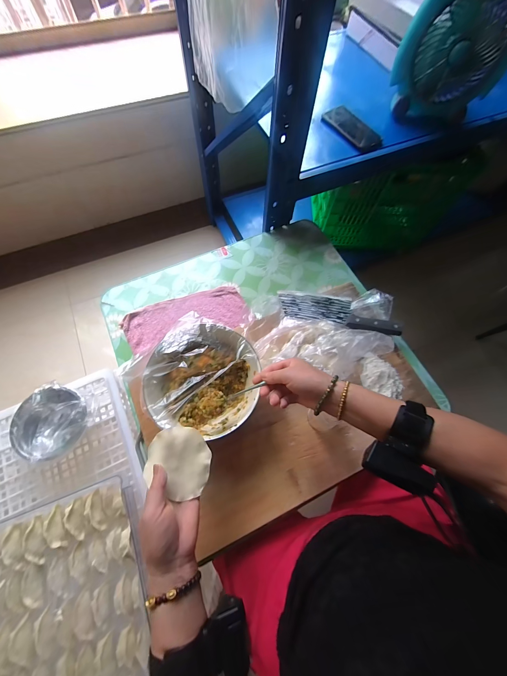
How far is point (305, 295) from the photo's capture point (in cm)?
61.6

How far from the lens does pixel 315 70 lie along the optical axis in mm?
422

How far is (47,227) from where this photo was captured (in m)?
1.277

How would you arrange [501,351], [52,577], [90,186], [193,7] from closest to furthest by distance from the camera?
[52,577]
[193,7]
[501,351]
[90,186]

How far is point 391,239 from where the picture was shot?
113.0cm

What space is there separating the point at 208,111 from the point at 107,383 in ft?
3.158

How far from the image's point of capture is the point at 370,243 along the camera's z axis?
3.826ft

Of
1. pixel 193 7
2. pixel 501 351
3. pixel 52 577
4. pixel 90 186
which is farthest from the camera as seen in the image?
pixel 90 186

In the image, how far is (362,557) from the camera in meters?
0.295

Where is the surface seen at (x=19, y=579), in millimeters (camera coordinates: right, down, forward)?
(-430, 443, 477)

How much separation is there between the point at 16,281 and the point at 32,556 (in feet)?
4.187

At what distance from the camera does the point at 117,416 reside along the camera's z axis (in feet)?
2.019

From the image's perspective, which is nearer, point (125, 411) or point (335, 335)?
point (335, 335)

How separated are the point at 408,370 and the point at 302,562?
0.396 metres

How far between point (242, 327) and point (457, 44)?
773mm

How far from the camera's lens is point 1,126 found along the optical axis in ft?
2.936

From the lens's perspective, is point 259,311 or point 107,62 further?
point 107,62

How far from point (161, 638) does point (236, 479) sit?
0.715 feet

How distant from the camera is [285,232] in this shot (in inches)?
27.82

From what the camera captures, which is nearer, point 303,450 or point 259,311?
point 303,450

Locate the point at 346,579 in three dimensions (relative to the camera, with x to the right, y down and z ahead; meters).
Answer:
(0.101, 0.260, 0.280)

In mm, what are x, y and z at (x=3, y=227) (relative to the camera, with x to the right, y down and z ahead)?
(-1150, -509, 1194)

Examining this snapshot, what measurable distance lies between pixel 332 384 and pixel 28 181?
5.086 ft
